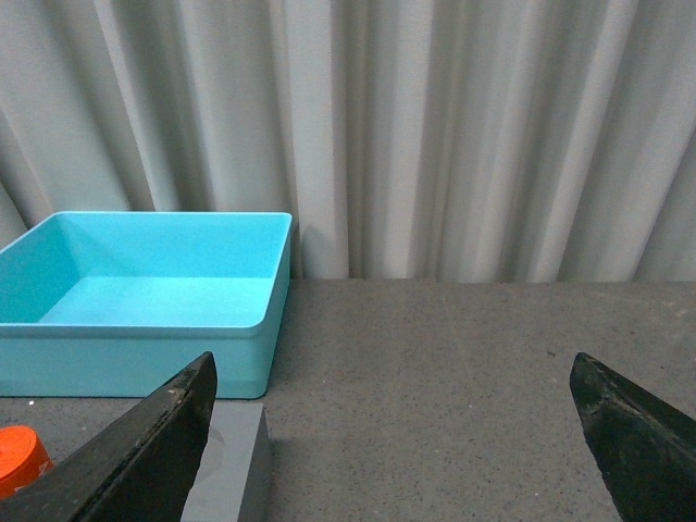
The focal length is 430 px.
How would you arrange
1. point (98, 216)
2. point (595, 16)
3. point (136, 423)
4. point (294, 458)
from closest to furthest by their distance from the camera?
point (136, 423), point (294, 458), point (595, 16), point (98, 216)

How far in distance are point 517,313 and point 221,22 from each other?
49.8cm

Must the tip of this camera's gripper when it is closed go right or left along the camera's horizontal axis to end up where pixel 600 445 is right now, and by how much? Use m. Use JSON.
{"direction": "right", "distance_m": 0.044}

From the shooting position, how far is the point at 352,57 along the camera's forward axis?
0.506 m

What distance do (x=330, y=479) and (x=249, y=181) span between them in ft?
1.252

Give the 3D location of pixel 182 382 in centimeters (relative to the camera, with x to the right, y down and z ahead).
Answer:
(-3.3, 2.3, 8.5)

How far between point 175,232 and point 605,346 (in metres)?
0.560

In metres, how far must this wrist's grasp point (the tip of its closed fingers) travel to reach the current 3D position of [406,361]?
0.393

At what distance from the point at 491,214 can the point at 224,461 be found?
17.72 inches

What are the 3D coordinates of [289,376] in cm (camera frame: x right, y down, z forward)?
(-6.3, 11.7, 45.9)

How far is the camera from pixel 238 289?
1.955 feet

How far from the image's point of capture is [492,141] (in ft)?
1.785

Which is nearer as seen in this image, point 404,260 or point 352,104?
point 352,104

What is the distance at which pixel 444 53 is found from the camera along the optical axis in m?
0.505

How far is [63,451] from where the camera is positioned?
1.248 ft

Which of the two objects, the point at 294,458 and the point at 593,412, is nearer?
the point at 593,412

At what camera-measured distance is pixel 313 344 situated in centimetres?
50.3

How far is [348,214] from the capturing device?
599 mm

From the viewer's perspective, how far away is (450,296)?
593 millimetres

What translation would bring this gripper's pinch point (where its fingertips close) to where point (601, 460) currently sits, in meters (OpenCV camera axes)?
(0.044, 0.017, -0.012)

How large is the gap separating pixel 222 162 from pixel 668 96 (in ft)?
1.785

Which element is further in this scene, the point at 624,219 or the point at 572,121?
the point at 624,219

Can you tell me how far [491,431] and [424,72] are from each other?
38.8 cm

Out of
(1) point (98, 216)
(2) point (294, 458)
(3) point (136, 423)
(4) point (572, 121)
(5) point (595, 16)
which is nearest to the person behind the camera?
(3) point (136, 423)

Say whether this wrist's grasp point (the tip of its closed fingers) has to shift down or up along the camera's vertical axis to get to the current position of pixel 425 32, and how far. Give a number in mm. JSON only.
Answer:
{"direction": "up", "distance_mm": 279}

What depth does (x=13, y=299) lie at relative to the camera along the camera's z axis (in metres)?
0.494

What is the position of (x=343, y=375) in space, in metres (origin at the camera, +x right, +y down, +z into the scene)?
(-0.006, 0.116, 0.460)
